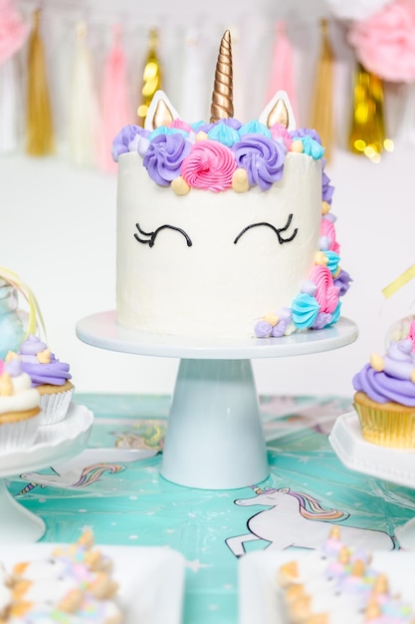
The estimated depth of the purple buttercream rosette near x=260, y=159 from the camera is 96.8 cm.
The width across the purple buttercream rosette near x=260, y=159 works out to 4.7 cm.
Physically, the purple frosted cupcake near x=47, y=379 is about 7.3 cm in length.
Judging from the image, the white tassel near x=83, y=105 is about 20.4 cm long.
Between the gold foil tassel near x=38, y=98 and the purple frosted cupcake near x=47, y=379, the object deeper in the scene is the gold foil tassel.
